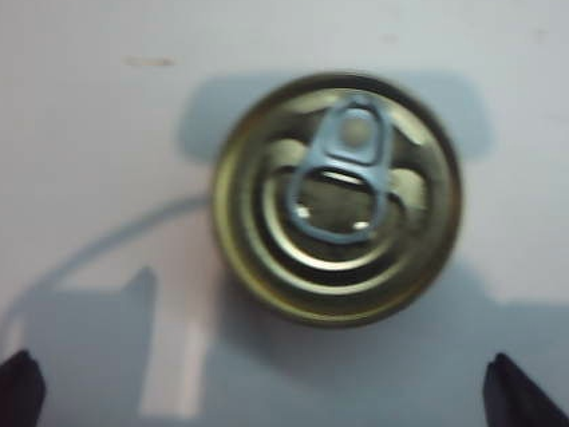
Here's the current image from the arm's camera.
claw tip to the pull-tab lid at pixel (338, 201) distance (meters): 0.043
